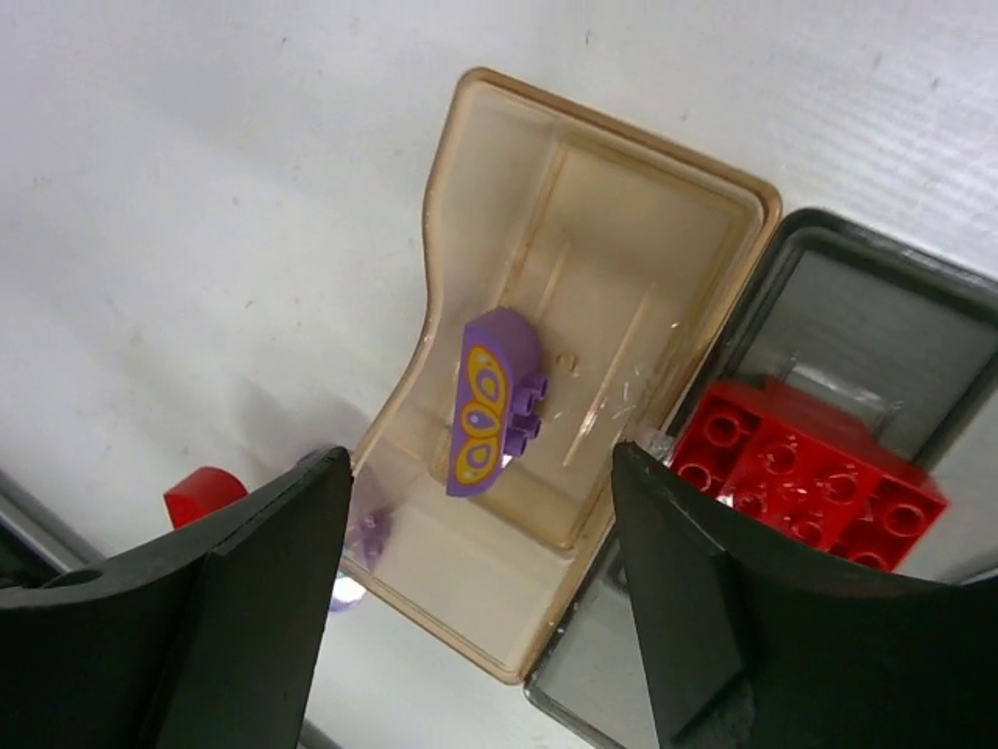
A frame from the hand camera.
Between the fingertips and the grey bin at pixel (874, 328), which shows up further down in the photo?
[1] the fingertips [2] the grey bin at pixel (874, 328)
1
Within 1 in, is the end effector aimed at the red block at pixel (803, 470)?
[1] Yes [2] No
2
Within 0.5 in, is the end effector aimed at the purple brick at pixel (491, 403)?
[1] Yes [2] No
2
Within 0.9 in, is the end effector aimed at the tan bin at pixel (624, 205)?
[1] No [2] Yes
1
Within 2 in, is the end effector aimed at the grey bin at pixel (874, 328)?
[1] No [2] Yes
1
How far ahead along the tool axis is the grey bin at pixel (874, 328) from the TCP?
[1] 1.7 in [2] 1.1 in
1
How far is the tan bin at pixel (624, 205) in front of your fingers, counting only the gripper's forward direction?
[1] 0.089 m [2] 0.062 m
1
